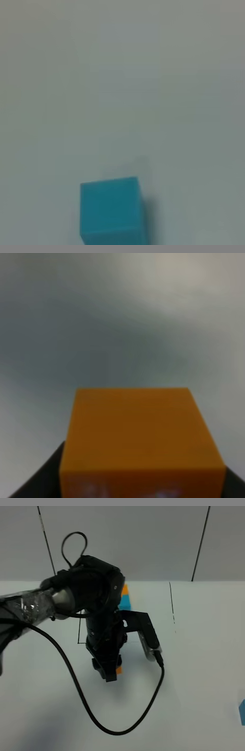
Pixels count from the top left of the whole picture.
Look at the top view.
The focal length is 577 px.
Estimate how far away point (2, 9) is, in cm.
59.3
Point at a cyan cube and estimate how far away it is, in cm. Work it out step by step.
Pixel: (114, 217)
Opposite edges: (79, 224), (144, 215)
Apparent size = sqrt((144 - 79)^2 + (224 - 215)^2) = 66 px
Real size: about 4.2 cm
Distance = focal length * real size / apparent size = 577 * 4.2 / 66 = 36.7 cm
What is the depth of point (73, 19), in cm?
56.3
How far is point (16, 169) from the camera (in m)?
0.466
